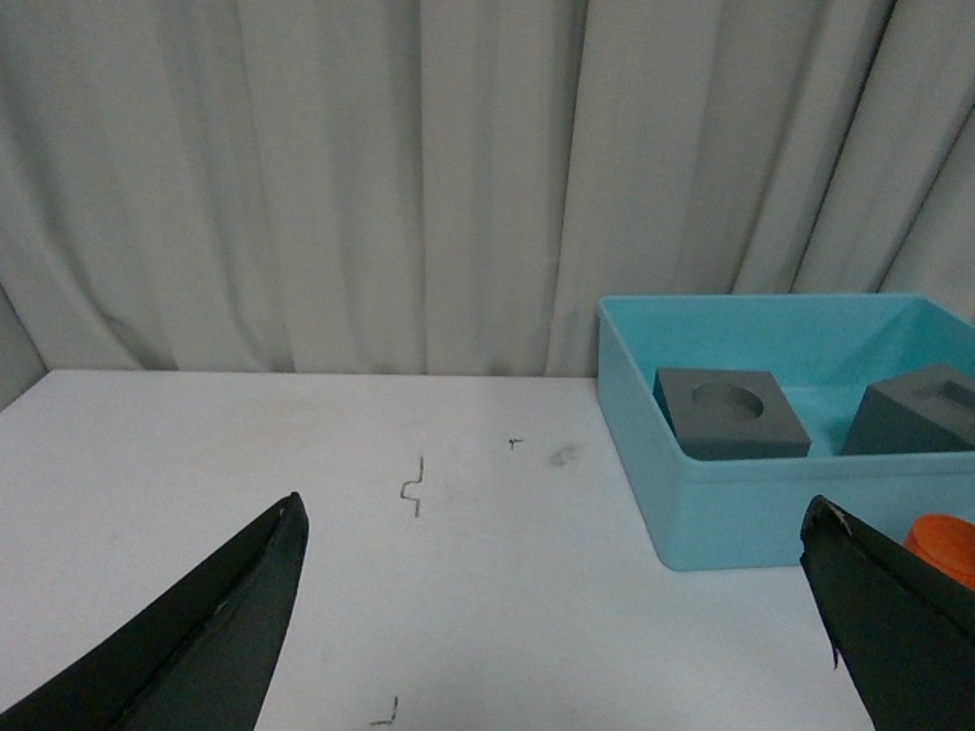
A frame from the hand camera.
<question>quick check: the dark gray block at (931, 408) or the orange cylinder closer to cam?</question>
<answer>orange cylinder</answer>
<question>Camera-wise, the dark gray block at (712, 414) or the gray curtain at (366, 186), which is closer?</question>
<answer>dark gray block</answer>
